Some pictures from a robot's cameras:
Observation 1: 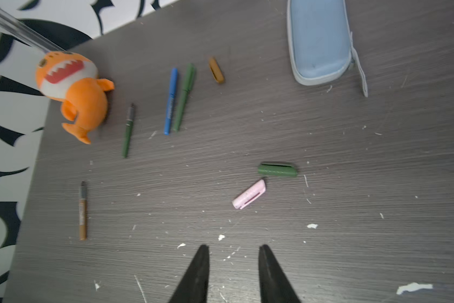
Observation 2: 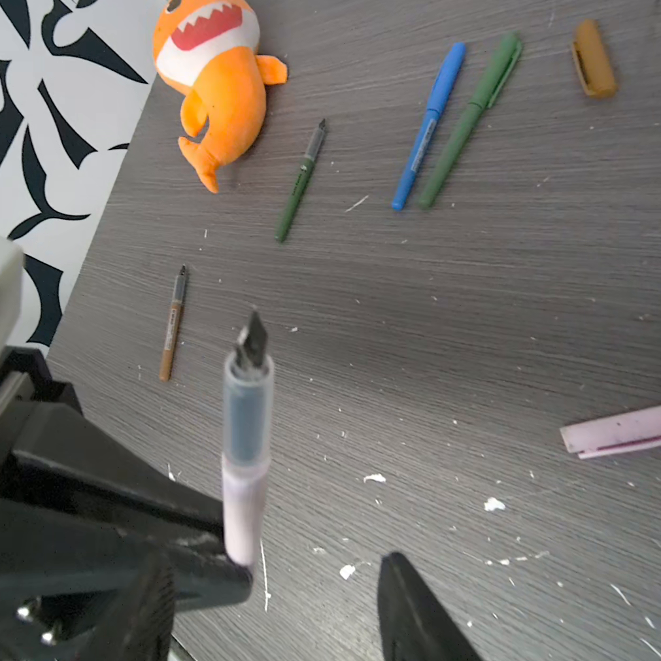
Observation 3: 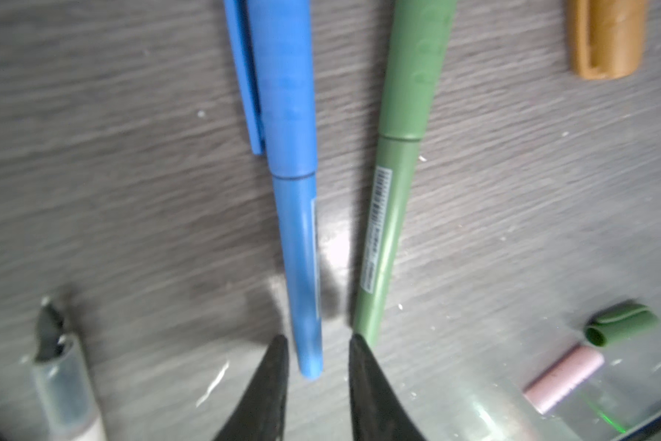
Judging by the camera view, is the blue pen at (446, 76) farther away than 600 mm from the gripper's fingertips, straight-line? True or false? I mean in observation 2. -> false
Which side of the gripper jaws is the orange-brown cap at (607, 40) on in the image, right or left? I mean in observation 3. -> right
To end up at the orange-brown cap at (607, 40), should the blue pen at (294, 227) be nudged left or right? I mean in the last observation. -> right
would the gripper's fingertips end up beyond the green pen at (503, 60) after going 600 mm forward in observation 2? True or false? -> true
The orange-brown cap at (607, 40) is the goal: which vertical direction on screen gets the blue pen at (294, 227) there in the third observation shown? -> up
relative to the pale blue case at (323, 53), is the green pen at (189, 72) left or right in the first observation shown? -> left
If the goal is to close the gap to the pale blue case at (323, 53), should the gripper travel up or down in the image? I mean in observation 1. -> up
